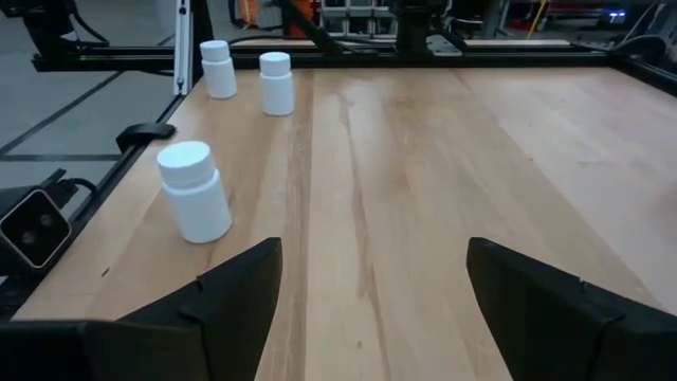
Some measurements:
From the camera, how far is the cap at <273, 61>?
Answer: 40.6 cm
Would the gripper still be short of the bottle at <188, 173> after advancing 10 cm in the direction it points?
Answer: yes
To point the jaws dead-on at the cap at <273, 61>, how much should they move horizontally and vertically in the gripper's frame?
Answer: 9.0 cm left; 5.9 cm up
